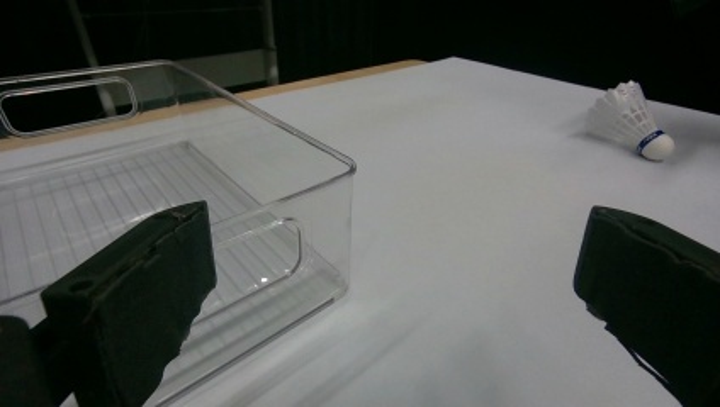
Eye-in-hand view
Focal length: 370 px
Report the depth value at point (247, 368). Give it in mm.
approx. 166 millimeters
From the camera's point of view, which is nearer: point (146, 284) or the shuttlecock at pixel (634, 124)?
point (146, 284)
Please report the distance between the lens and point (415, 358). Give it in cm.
approx. 17.4 centimeters
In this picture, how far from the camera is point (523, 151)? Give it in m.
approx. 0.368 meters
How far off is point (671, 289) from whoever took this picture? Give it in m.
approx. 0.065 meters
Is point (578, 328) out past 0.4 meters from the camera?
no
